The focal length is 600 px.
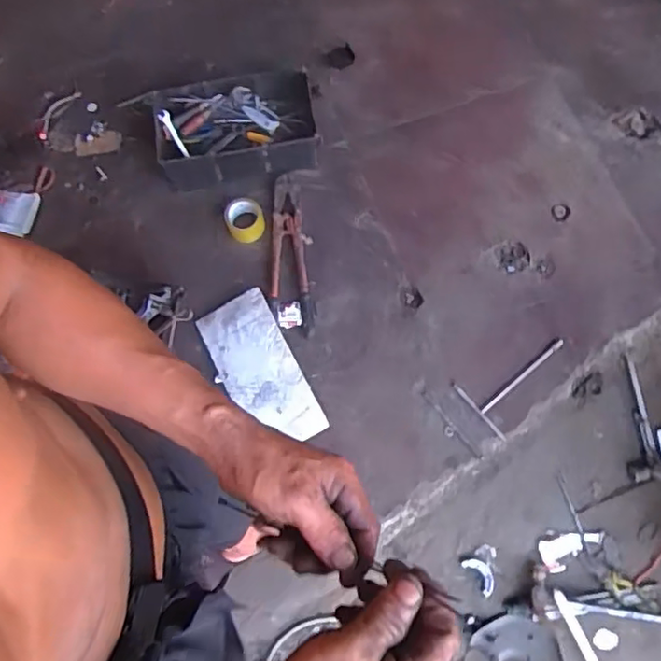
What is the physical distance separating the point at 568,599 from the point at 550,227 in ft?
2.86

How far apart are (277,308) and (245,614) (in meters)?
0.69

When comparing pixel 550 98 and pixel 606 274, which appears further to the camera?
pixel 550 98

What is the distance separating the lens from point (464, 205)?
61.70 inches

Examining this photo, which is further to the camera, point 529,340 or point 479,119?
point 479,119

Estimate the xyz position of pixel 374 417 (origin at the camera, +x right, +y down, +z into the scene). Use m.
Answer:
(0.103, 0.203, 1.406)

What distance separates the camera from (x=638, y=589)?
131.0cm

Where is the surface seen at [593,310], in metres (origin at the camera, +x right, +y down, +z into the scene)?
(0.629, -0.048, 1.445)

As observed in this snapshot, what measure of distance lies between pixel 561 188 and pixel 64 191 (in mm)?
1330

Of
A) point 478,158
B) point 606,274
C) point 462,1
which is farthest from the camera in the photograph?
point 462,1

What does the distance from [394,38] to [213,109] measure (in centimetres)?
60.6

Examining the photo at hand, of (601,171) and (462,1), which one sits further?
(462,1)

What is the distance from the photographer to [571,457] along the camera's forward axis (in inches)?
54.01

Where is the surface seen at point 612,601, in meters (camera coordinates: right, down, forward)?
(0.608, 0.584, 1.300)

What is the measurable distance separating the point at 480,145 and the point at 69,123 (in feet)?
3.83

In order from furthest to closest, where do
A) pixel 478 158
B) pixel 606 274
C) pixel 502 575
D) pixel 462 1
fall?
1. pixel 462 1
2. pixel 478 158
3. pixel 606 274
4. pixel 502 575

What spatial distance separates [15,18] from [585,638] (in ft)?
8.02

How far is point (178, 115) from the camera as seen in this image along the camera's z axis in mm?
1612

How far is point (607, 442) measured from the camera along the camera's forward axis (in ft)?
4.54

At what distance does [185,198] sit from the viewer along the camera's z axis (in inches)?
63.50

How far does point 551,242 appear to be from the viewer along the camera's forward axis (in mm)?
1514

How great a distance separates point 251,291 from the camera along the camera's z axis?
1.47 meters

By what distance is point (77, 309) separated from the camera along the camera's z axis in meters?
0.42
